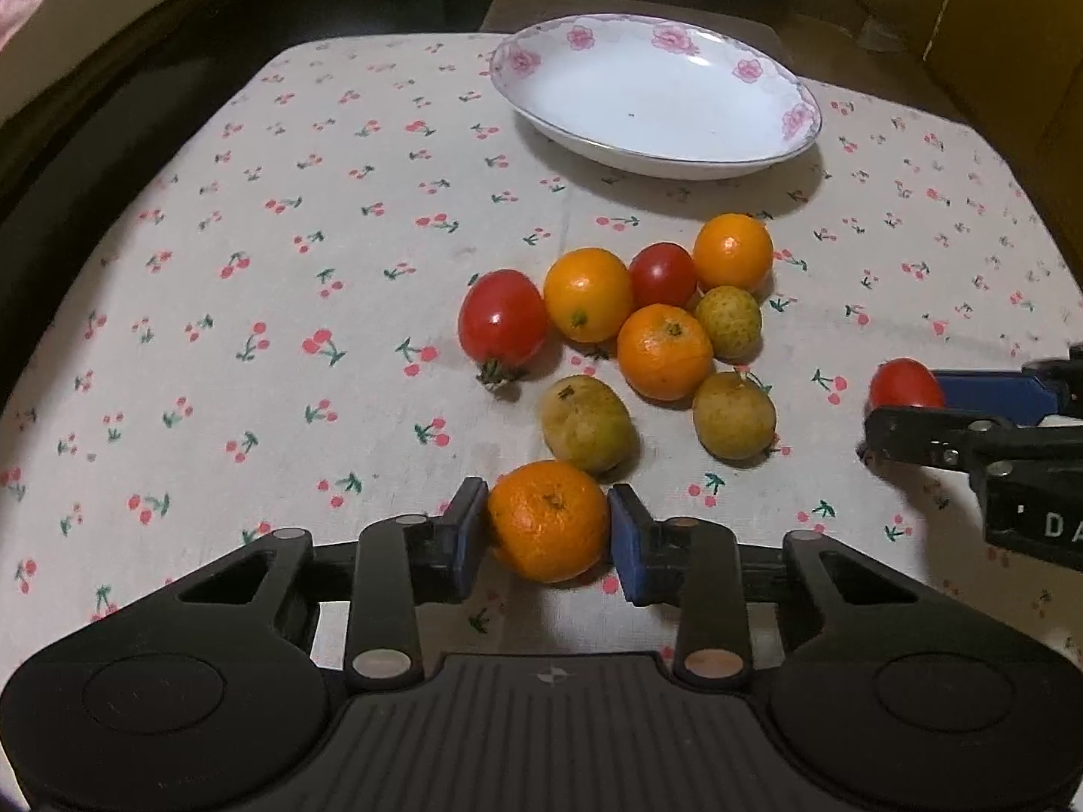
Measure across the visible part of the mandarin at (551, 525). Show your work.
Real size ≈ 3.2 cm
Opposite edges: (538, 461), (563, 581)
Size in the image = sqrt((563 - 538)^2 + (581 - 461)^2) = 123 px
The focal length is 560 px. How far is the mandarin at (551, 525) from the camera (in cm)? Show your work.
Depth = focal length * real size / size in the image = 560 * 3.2 / 123 = 14.6 cm
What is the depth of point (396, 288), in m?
0.218
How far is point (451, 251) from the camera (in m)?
0.232
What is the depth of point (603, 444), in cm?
16.3
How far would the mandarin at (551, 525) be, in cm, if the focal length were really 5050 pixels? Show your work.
Depth = focal length * real size / size in the image = 5050 * 3.2 / 123 = 131.4 cm
